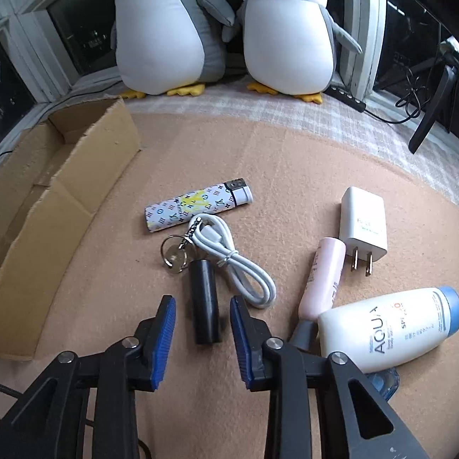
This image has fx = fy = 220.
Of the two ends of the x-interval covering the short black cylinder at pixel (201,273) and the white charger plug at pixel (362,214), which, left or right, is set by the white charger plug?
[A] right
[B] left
[A]
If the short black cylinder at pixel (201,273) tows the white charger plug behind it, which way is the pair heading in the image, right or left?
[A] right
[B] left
[B]
